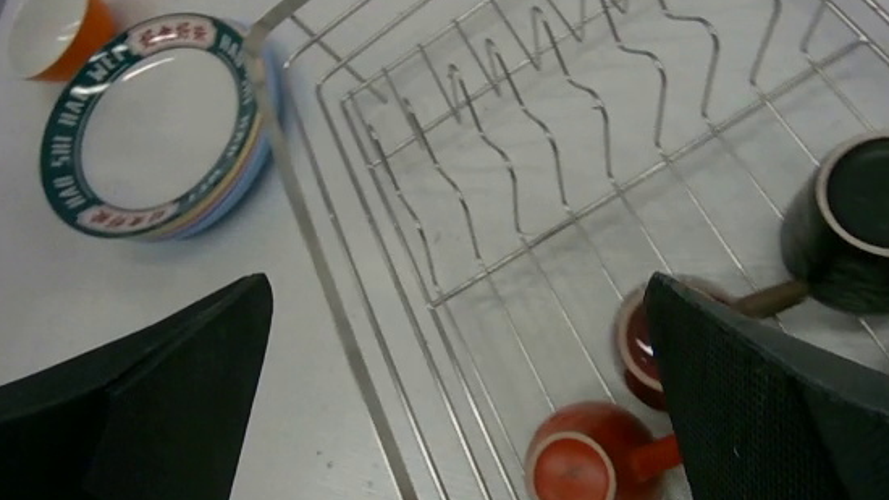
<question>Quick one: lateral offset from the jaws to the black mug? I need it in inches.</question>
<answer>Right by 5.9 in</answer>
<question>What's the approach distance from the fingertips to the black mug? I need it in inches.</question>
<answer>2.1 in</answer>
